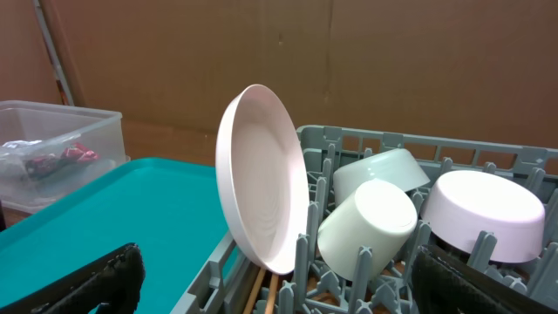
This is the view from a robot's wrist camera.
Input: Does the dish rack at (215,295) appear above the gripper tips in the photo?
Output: no
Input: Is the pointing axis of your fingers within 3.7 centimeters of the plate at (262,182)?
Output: no
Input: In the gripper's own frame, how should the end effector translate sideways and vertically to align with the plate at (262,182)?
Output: left 1.6 centimeters / down 8.0 centimeters
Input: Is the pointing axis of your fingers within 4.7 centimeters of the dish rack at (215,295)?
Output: no
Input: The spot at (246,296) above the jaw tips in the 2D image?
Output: no
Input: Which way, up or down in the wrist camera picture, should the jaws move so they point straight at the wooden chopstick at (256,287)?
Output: down
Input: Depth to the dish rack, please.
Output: 20.4 centimeters
